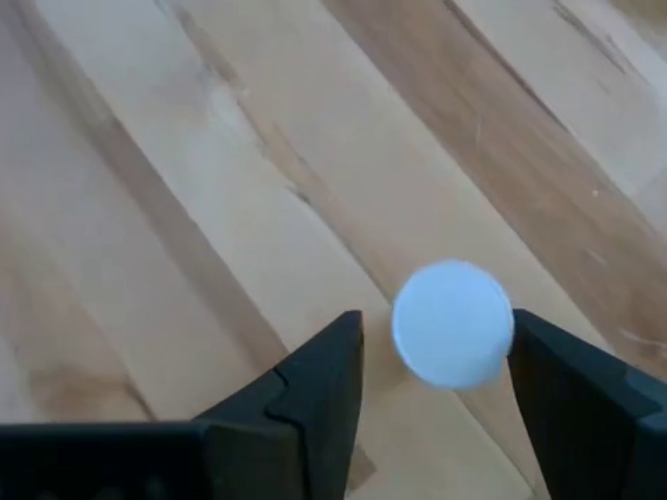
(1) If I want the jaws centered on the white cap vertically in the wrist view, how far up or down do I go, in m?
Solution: up: 0.010 meters
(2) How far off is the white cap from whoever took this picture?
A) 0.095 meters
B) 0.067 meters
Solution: A) 0.095 meters
